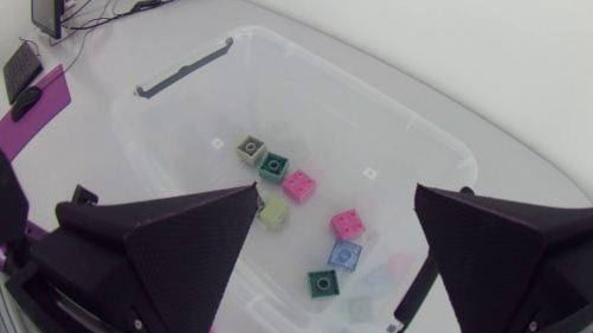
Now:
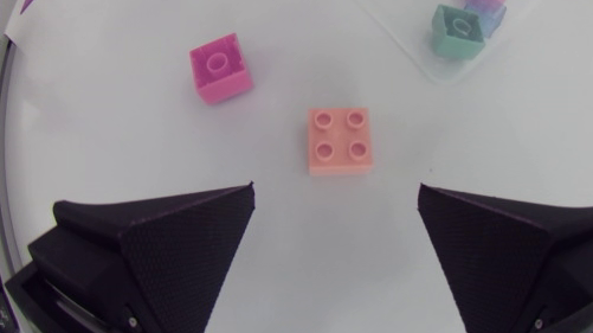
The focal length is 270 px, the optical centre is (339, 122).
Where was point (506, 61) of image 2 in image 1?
[368, 277]
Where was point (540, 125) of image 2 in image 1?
hidden
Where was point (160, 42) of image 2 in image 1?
hidden
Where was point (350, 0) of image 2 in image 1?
[254, 264]
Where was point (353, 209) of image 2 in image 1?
out of view
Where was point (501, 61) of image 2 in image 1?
[364, 279]
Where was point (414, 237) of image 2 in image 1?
out of view
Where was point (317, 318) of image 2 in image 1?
out of view
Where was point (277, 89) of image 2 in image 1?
out of view
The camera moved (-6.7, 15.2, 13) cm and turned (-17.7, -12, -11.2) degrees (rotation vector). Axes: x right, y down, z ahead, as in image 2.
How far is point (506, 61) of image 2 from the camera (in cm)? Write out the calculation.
In image 1: (368, 277)
Lens distortion: too large to triangulate
Depth by eye ≈ 18.7 cm
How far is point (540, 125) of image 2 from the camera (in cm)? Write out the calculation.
In image 1: hidden, so can't triangulate
Depth by eye ≈ 16.7 cm
